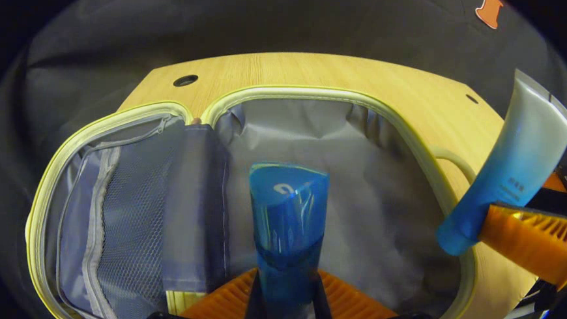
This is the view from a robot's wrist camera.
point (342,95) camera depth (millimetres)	248
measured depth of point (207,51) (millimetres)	468
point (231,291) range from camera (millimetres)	95
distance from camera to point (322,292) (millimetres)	95
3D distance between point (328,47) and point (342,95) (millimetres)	369
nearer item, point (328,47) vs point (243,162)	point (243,162)
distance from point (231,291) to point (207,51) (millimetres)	587
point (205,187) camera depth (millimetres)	154
